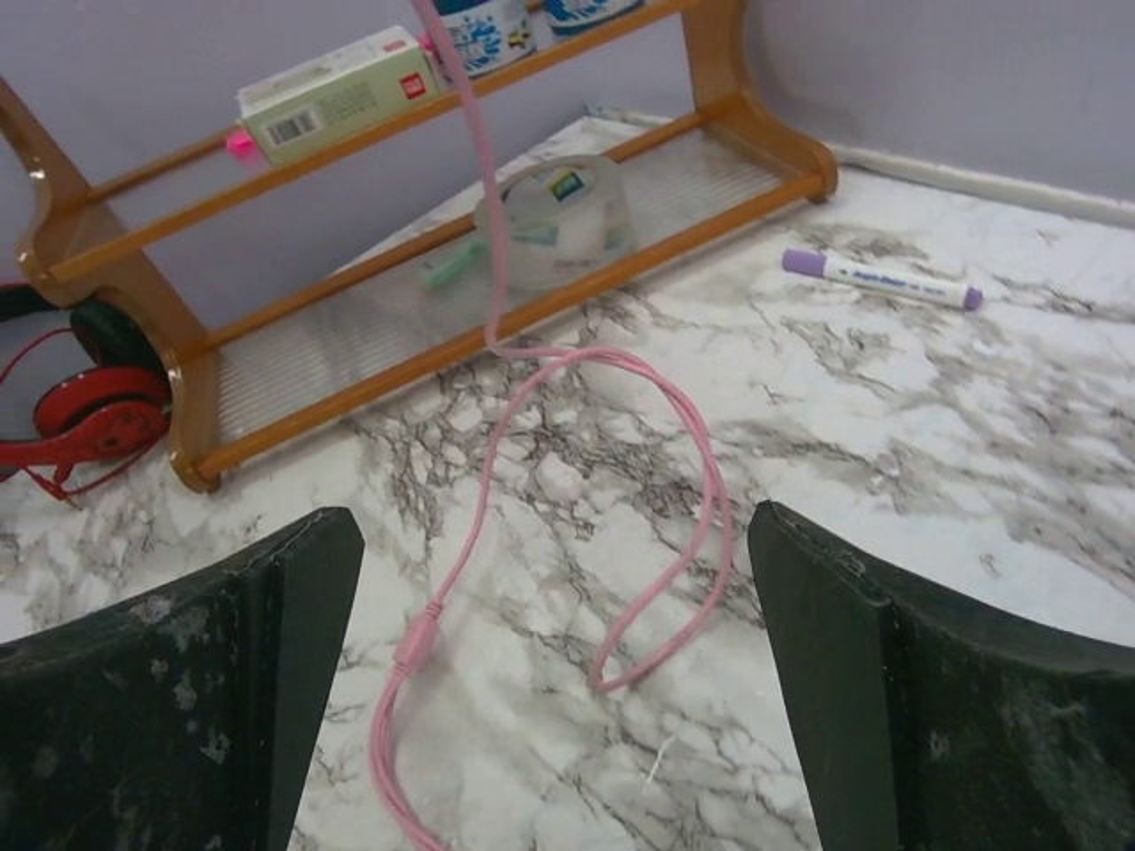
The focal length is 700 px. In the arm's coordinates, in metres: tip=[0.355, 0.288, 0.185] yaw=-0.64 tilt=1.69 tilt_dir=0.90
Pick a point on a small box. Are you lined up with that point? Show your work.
Small box: pixel (321, 101)
Where the gripper would land if lowered vertically: (674, 803)
Error right in the image ≈ -0.140 m
Error up in the image ≈ 0.329 m
Image right, in the arm's axes = (cos(yaw), sin(yaw)) = (cos(-0.64), sin(-0.64)) = (0.802, -0.597)
Image up, in the arm's axes = (-sin(yaw), cos(yaw)) = (0.597, 0.802)
Move = error right * image right + error up * image up = -0.140 * (0.802, -0.597) + 0.329 * (0.597, 0.802) = (0.084, 0.347) m
New position = tip + move = (0.355, 0.288) + (0.084, 0.347) = (0.439, 0.635) m
Distance to move = sqrt(0.084^2 + 0.347^2) = 0.357 m
Lined up (within 0.02 m)? 0.357 >= 0.02, so no
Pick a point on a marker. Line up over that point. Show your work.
Marker: pixel (809, 265)
Where the gripper would land if lowered vertically: (674, 803)
Error right in the image ≈ 0.125 m
Error up in the image ≈ 0.308 m
Image right, in the arm's axes = (cos(yaw), sin(yaw)) = (cos(-0.64), sin(-0.64)) = (0.802, -0.597)
Image up, in the arm's axes = (-sin(yaw), cos(yaw)) = (0.597, 0.802)
Move = error right * image right + error up * image up = 0.125 * (0.802, -0.597) + 0.308 * (0.597, 0.802) = (0.284, 0.172) m
New position = tip + move = (0.355, 0.288) + (0.284, 0.172) = (0.639, 0.460) m
Distance to move = sqrt(0.284^2 + 0.172^2) = 0.332 m
Lined up before moving (within 0.02 m)? 0.332 >= 0.02, so no
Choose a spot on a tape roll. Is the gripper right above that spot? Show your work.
Tape roll: pixel (561, 229)
Where the gripper would land if lowered vertically: (674, 803)
Error right in the image ≈ -0.028 m
Error up in the image ≈ 0.343 m
Image right, in the arm's axes = (cos(yaw), sin(yaw)) = (cos(-0.64), sin(-0.64)) = (0.802, -0.597)
Image up, in the arm's axes = (-sin(yaw), cos(yaw)) = (0.597, 0.802)
Move = error right * image right + error up * image up = -0.028 * (0.802, -0.597) + 0.343 * (0.597, 0.802) = (0.182, 0.292) m
New position = tip + move = (0.355, 0.288) + (0.182, 0.292) = (0.537, 0.580) m
Distance to move = sqrt(0.182^2 + 0.292^2) = 0.344 m
Lined up (within 0.02 m)? 0.344 >= 0.02, so no
